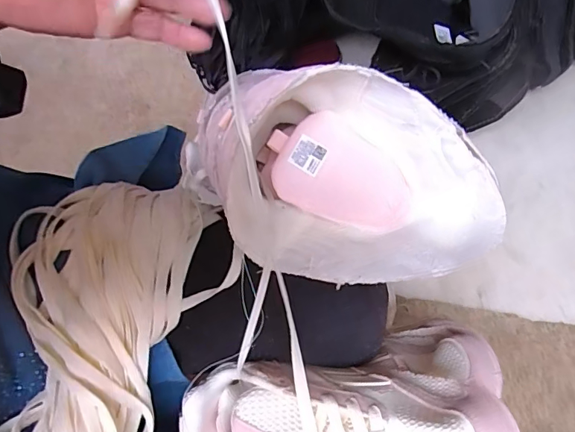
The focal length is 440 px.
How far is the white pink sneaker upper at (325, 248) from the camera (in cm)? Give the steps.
Endpoints: (184, 174), (495, 174)
Actual size ≈ 22.6 cm
Size in pixels = 495 - 184 = 311 px
Distance from the camera = focal length * actual size / size in pixels = 440 * 22.6 / 311 = 32.0 cm
